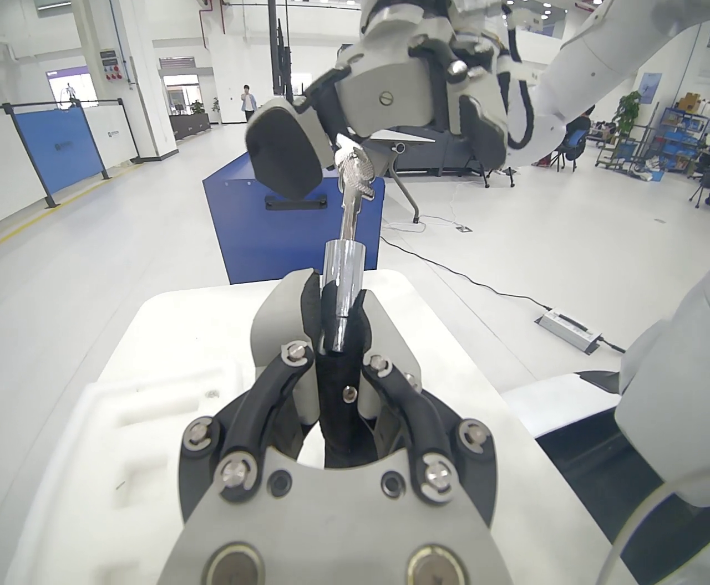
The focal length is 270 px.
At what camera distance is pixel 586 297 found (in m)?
1.676

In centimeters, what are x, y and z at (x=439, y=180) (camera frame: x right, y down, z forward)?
(159.0, -185.7, 416.7)

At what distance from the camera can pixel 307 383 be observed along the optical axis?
3.56 inches

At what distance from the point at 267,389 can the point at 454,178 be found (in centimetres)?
502.6

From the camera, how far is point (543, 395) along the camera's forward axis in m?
0.676

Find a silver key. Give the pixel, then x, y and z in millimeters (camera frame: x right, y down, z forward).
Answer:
(355, 183), at (8, -57, 133)

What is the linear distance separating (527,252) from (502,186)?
2385mm

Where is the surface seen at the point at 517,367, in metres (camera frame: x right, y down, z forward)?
(0.827, 0.327, 1.204)

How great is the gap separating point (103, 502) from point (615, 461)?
91.9cm

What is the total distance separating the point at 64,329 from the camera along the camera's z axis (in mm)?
1335

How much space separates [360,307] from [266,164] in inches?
4.69

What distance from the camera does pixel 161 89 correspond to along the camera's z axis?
485.4 centimetres

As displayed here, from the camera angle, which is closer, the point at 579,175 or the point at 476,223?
the point at 476,223

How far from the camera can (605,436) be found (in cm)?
59.7

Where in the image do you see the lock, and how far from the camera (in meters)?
(343, 265), 0.121 meters

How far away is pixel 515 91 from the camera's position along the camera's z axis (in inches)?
6.45

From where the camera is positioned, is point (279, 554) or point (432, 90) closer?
point (279, 554)

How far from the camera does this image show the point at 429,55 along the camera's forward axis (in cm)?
13.0

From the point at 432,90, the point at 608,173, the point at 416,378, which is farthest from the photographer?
the point at 608,173
